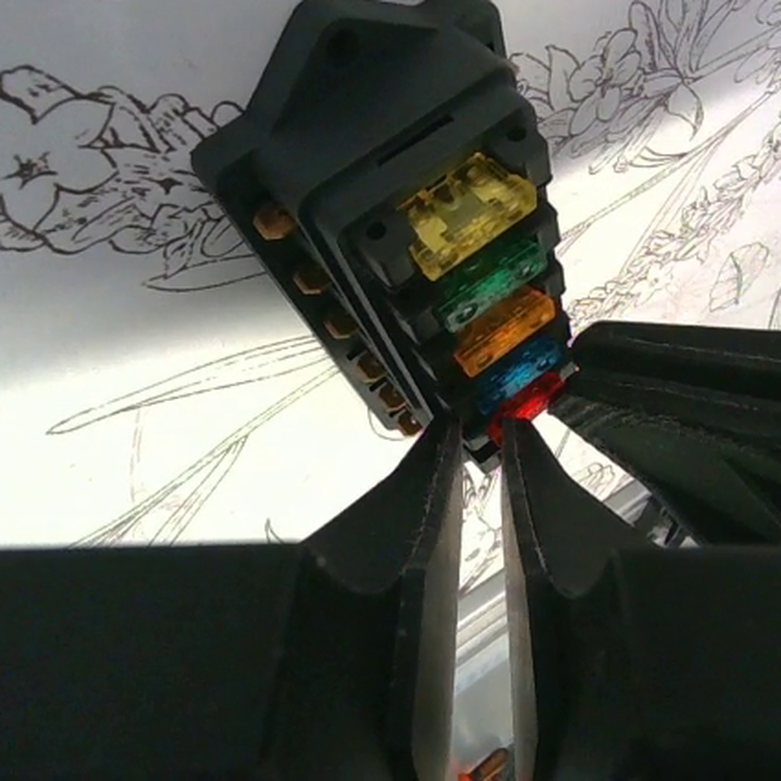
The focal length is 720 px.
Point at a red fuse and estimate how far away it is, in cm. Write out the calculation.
Location: (530, 403)
Endpoints: (490, 434), (560, 377)
Apparent size = √((560 - 490)² + (434 - 377)²) = 90 px
Actual size ≈ 1.8 cm
Depth = focal length · actual size / apparent size = 720 · 1.8 / 90 = 14.4 cm
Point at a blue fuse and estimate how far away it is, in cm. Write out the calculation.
Location: (543, 353)
Endpoints: (478, 399), (556, 342)
Apparent size = √((556 - 478)² + (399 - 342)²) = 97 px
Actual size ≈ 1.8 cm
Depth = focal length · actual size / apparent size = 720 · 1.8 / 97 = 13.4 cm
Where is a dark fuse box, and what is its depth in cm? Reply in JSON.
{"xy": [383, 173], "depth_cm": 9.7}
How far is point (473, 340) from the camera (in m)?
0.12
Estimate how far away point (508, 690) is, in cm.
48.2
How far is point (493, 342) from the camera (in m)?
0.12
